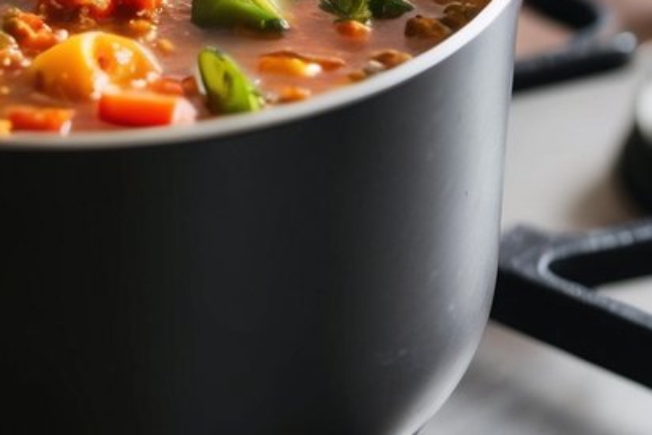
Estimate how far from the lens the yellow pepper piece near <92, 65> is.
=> 81.5 cm
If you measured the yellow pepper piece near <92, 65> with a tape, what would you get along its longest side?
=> 2.7 cm
